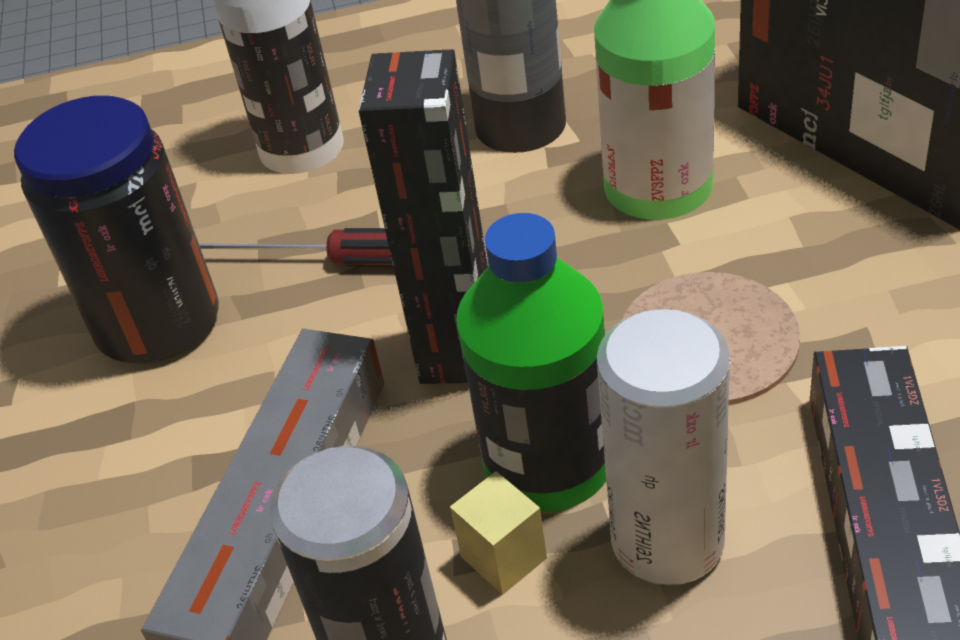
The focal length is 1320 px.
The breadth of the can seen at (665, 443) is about 5.1cm.
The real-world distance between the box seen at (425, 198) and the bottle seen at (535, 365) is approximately 10.3cm.
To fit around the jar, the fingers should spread 7.3cm.
